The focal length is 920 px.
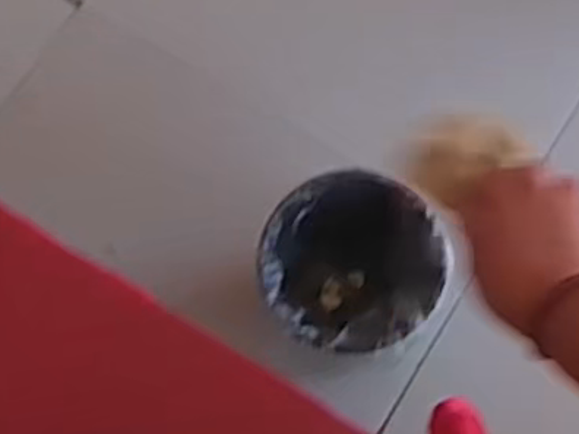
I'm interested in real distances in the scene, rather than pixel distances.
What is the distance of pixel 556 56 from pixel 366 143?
39.5 cm

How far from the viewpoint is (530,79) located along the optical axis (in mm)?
1722

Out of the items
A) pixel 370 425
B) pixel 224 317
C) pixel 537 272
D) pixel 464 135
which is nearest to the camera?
pixel 537 272

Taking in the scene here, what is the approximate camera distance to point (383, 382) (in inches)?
53.85

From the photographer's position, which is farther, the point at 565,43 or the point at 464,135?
the point at 565,43

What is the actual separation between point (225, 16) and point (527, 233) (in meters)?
1.196

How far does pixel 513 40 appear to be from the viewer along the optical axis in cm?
170.8

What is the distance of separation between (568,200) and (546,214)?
0.017 metres

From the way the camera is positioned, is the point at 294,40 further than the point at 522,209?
Yes

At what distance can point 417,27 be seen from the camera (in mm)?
1746

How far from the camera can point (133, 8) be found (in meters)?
1.623

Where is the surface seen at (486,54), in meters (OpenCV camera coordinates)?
(0.370, -0.308, 1.730)

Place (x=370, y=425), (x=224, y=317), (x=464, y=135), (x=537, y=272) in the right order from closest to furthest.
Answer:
(x=537, y=272) → (x=464, y=135) → (x=370, y=425) → (x=224, y=317)

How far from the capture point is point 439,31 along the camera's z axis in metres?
1.739

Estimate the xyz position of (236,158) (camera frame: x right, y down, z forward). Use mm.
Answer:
(-94, -105, 1727)

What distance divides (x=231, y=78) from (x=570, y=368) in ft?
4.110

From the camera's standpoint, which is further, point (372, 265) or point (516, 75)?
point (516, 75)

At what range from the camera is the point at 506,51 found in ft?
5.633

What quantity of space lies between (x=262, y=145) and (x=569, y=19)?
613mm

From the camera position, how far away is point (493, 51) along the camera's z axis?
172.4 cm

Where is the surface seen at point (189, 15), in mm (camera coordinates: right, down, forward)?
(-167, -346, 1669)

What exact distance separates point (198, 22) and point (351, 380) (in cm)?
69.1

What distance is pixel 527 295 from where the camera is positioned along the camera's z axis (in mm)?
568
